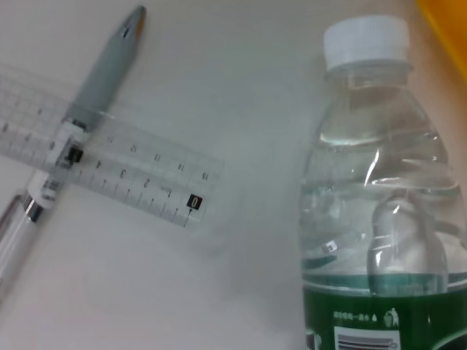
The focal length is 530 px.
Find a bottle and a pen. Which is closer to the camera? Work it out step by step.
Bottle: at (382, 218), depth ≈ 18.1 cm
Pen: at (96, 91), depth ≈ 21.5 cm
Depths: 18.1 < 21.5
Answer: bottle
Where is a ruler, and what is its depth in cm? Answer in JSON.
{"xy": [113, 161], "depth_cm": 21.3}
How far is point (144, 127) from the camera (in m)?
0.22
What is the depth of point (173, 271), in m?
0.21
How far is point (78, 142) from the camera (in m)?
0.21
